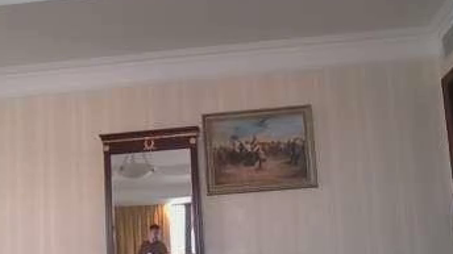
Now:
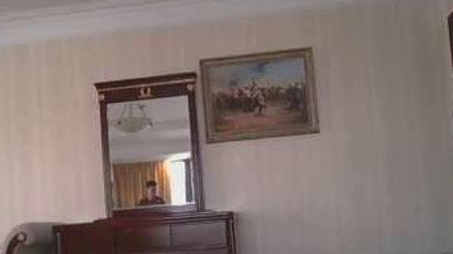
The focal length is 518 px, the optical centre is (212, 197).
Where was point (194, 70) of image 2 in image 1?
[196, 124]
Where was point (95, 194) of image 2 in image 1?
[97, 243]
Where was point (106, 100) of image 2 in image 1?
[110, 151]
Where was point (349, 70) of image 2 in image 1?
[347, 127]
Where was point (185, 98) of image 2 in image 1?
[187, 150]
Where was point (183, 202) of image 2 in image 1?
[183, 250]
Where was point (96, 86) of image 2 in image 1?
[101, 137]
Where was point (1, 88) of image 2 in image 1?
[9, 137]
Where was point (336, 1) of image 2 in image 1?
[334, 62]
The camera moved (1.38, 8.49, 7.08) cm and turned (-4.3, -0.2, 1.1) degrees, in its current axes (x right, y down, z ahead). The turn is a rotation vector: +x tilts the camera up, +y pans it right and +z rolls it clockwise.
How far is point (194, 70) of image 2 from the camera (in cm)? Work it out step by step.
Same point in image 1: (196, 124)
Lens distortion: small
Without the rotation = (196, 124) rotated by (4.3, 0.2, -1.1) degrees = (196, 84)
Shift in y = 84 - 70 = 14 px
Pixels from centre = 84 - 197 = -113 px
Depth = (focal length × move down - pixels from centre × move ahead) / shift = (518 × 8.49 - (-113) × 7.08) / 14 = (4397.82 - (-800.04)) / 14 = 5197.86 / 14 = 371.3 cm
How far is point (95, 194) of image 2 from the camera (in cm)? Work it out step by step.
Same point in image 1: (97, 243)
Lens distortion: small
Without the rotation = (97, 243) rotated by (4.3, 0.2, -1.1) degrees = (100, 206)
Shift in y = 206 - 194 = 12 px
Pixels from centre = 206 - 197 = 9 px
Depth = (focal length × move down - pixels from centre × move ahead) / shift = (518 × 8.49 - 9 × 7.08) / 12 = (4397.82 - 63.72) / 12 = 4334.1 / 12 = 361.2 cm
